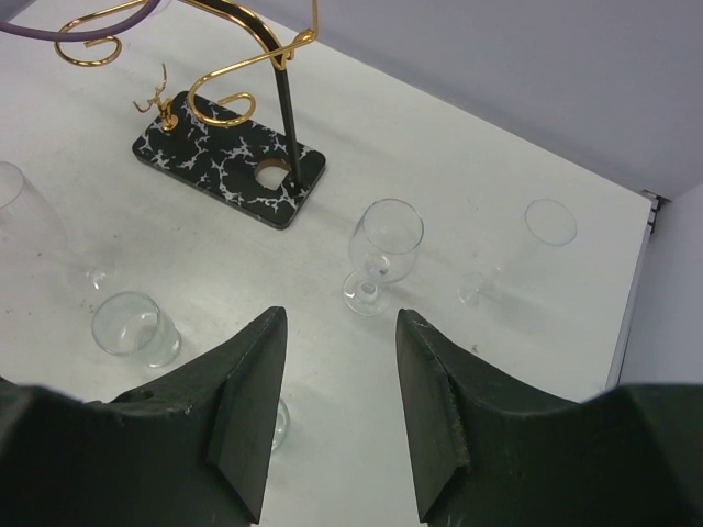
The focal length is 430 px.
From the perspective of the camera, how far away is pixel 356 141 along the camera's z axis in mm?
697

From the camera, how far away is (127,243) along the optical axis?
23.33 inches

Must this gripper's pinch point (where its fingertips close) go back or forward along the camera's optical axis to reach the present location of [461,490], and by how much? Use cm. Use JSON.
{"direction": "back", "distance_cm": 7.8}

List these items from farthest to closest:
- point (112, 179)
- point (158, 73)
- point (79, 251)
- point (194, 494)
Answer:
point (158, 73) → point (112, 179) → point (79, 251) → point (194, 494)

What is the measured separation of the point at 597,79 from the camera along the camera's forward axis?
0.615 m

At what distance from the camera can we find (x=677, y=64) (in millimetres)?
552

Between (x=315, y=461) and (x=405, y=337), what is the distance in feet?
1.470

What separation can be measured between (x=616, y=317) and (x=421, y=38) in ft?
1.717

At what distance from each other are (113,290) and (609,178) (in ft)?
2.626

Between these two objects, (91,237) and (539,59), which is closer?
(91,237)

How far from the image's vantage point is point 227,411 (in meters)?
0.076

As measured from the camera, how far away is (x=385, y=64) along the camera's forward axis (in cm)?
76.9

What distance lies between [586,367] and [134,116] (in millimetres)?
764

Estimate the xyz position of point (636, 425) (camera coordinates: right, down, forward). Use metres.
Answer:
(0.022, 0.012, 0.033)

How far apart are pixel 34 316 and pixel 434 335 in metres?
0.606

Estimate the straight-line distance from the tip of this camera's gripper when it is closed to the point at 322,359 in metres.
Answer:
0.424

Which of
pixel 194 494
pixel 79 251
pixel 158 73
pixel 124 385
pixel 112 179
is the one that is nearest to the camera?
pixel 194 494

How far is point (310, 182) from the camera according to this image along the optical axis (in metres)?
0.640

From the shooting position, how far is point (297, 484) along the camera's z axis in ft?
1.642

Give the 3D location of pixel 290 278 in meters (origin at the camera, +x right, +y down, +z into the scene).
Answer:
(-0.081, 0.022, 0.597)

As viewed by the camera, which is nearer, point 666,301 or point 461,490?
point 461,490

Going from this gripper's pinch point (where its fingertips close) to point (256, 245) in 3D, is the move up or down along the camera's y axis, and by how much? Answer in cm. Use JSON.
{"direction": "up", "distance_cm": 4.2}

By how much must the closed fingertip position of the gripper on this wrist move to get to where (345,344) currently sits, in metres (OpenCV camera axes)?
(-0.002, 0.089, 0.419)

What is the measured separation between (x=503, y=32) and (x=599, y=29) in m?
0.124

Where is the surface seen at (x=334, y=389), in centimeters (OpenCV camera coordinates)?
(-1.9, 16.1, 54.6)

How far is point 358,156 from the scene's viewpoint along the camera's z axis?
68.6cm

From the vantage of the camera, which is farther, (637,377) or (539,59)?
(539,59)
